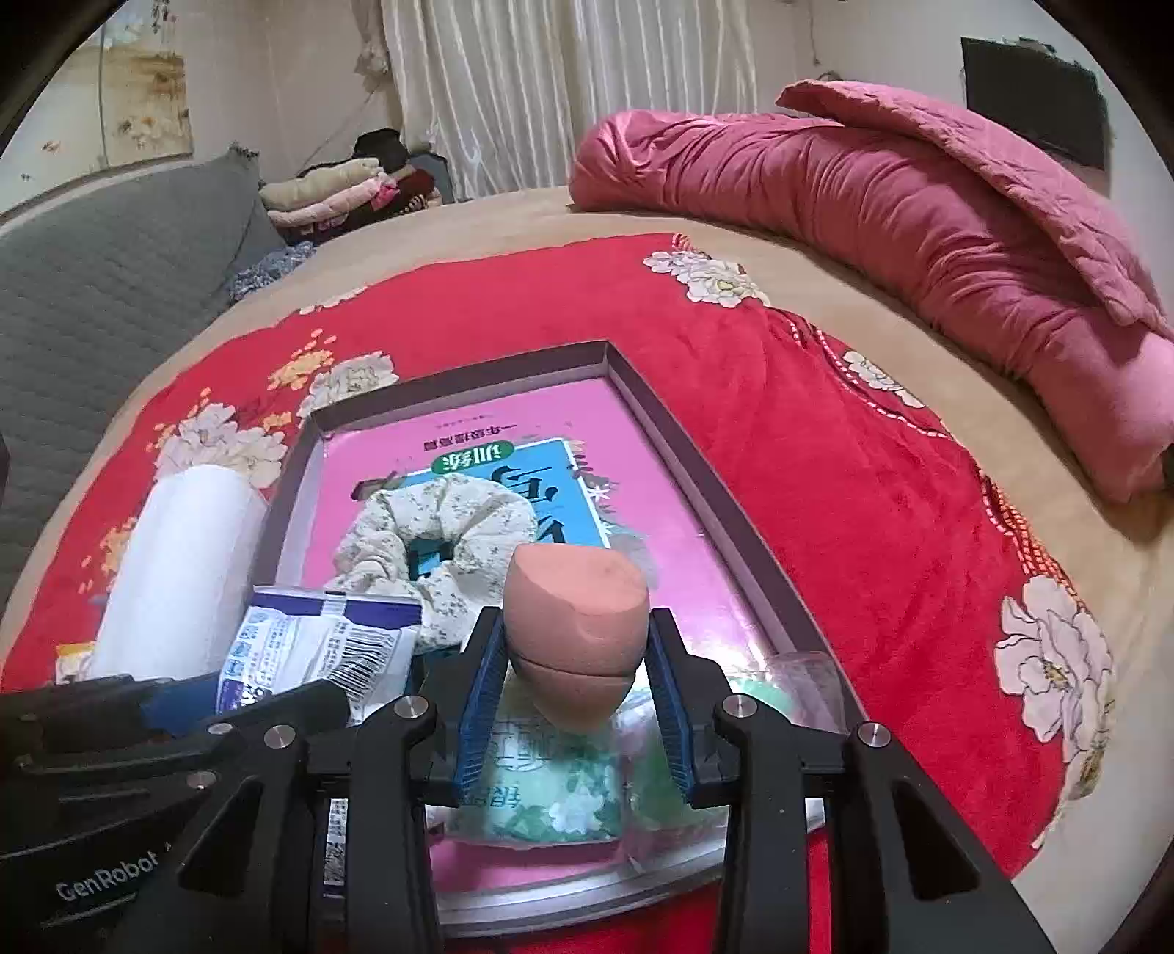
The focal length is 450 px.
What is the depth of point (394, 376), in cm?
38.2
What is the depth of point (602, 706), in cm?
10.6
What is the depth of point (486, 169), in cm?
209.3
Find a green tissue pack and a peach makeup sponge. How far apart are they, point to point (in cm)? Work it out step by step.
Green tissue pack: pixel (544, 793), depth ≈ 11.1 cm
Peach makeup sponge: pixel (577, 617), depth ≈ 10.2 cm
Gap across the image ≈ 5.9 cm
Depth gap = 11.1 - 10.2 = 0.9 cm
Straight-line distance = √(gap across the image² + depth gap²) = √(5.9² + 0.9²) = 6.0 cm
